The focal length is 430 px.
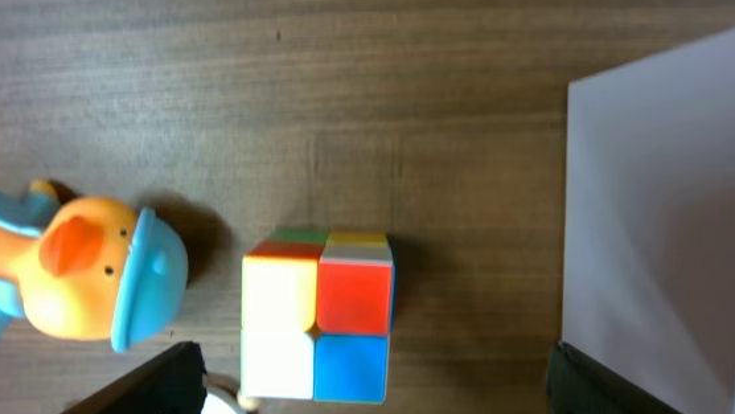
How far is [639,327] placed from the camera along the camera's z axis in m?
0.134

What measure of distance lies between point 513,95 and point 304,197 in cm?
10.0

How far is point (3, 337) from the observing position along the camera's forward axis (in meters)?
0.201

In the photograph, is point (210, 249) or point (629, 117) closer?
point (629, 117)

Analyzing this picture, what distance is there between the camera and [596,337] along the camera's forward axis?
0.528 feet

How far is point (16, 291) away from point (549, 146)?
0.699 ft

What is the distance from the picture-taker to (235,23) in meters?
0.182

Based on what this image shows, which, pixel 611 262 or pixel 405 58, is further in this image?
pixel 405 58

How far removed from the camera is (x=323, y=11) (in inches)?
7.11

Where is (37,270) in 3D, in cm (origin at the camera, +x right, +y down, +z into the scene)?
(-11.2, 2.2, 14.7)

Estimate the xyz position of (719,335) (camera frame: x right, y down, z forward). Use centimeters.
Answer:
(8.7, 3.2, 10.2)

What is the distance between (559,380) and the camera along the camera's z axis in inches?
3.45

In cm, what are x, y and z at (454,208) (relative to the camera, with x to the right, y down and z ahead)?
(3.8, 0.1, 18.8)

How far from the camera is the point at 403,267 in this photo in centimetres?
19.2

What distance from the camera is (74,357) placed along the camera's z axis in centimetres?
20.2

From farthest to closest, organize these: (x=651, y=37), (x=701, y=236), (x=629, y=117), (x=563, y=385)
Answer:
1. (x=651, y=37)
2. (x=629, y=117)
3. (x=701, y=236)
4. (x=563, y=385)

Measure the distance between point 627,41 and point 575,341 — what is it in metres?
0.129

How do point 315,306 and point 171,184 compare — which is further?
point 171,184

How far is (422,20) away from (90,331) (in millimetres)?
173

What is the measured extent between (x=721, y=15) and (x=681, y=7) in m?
0.017

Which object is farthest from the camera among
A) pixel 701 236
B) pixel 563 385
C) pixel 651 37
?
pixel 651 37

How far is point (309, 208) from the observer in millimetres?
190
